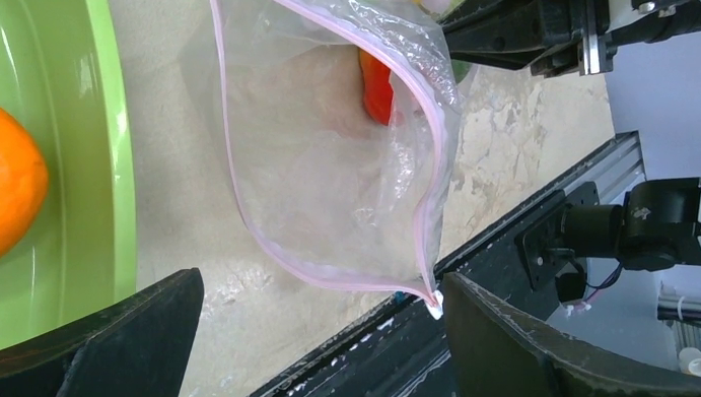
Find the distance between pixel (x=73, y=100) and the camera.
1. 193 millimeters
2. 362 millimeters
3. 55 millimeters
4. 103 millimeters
1
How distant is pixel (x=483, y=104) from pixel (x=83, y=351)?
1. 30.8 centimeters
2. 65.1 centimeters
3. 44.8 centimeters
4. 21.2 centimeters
3
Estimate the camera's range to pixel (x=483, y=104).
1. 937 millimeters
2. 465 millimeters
2
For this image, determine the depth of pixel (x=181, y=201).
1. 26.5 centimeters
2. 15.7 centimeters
1
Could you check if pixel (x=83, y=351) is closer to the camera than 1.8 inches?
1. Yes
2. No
2
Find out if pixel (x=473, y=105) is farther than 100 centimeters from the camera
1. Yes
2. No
2
